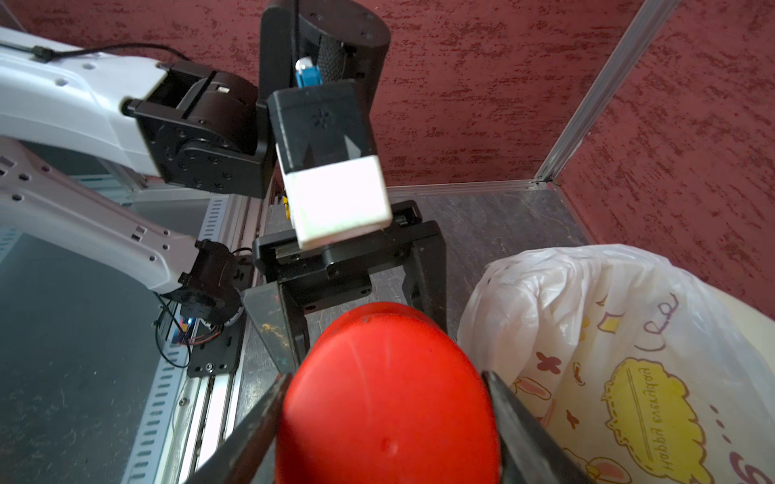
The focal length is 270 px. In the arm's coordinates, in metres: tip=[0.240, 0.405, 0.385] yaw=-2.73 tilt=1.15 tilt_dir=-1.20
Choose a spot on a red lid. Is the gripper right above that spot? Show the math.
Red lid: at (388, 409)
Going straight down, the gripper lands at: (384, 391)
Gap right in the image ≈ 0.000 m
Gap up in the image ≈ -0.009 m
Image right, in the arm's axes = (cos(yaw), sin(yaw)) = (cos(-2.73), sin(-2.73)) = (-0.916, -0.400)
Image up, in the arm's axes = (-sin(yaw), cos(yaw)) = (0.400, -0.916)
Move = gap right × image right + gap up × image up = 0.000 × (-0.916, -0.400) + (-0.009) × (0.400, -0.916) = (-0.004, 0.008) m
Target = tip + move = (0.240, 0.405) + (-0.004, 0.008) = (0.236, 0.413) m
Length of the move = √((-0.004)² + 0.008²) = 0.009 m
Lined up (within 0.02 m)? 0.009 < 0.02, so yes
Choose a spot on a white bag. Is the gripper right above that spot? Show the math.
White bag: at (628, 360)
Going straight down, the gripper lands at: (384, 391)
Gap right in the image ≈ 0.234 m
Gap up in the image ≈ 0.055 m
Image right, in the arm's axes = (cos(yaw), sin(yaw)) = (cos(-2.73), sin(-2.73)) = (-0.916, -0.400)
Image up, in the arm's axes = (-sin(yaw), cos(yaw)) = (0.400, -0.916)
Move = gap right × image right + gap up × image up = 0.234 × (-0.916, -0.400) + 0.055 × (0.400, -0.916) = (-0.192, -0.144) m
Target = tip + move = (0.240, 0.405) + (-0.192, -0.144) = (0.048, 0.261) m
Length of the move = √((-0.192)² + (-0.144)²) = 0.240 m
Lined up (within 0.02 m)? 0.240 ≥ 0.02, so no
